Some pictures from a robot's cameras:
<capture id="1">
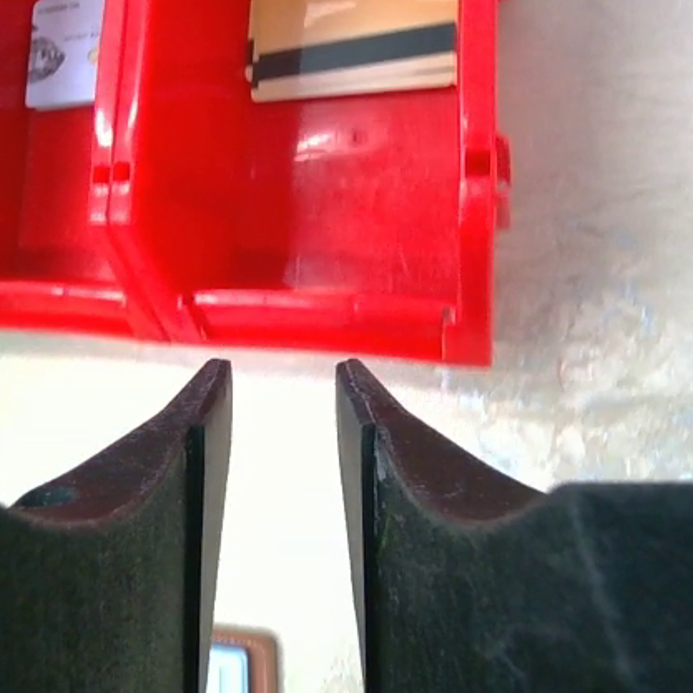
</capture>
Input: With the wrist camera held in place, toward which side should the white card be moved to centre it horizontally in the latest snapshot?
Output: right
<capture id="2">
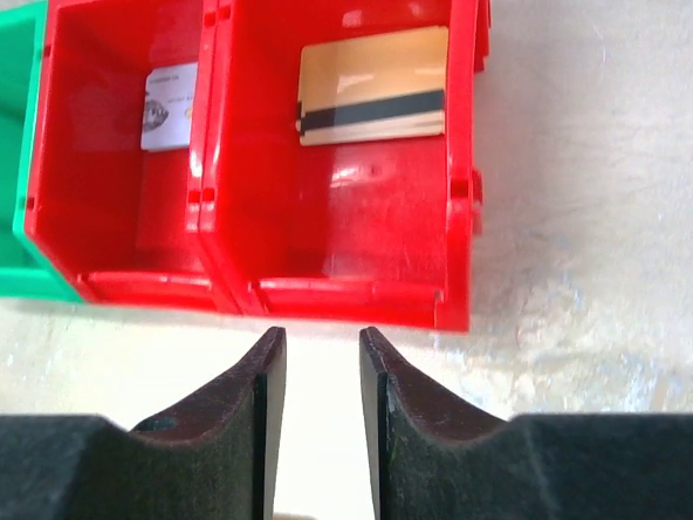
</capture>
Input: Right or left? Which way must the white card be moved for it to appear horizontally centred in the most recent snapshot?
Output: right
